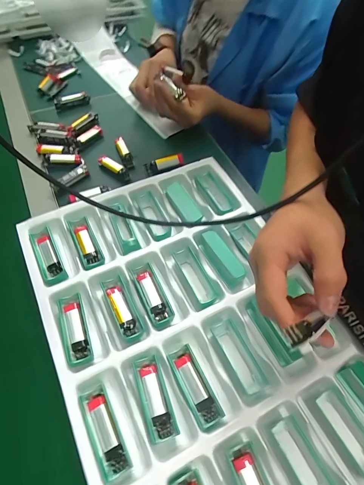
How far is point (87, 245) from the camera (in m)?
0.407
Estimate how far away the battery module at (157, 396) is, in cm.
31.4
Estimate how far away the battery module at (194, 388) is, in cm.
31.8
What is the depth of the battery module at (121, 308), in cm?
36.4
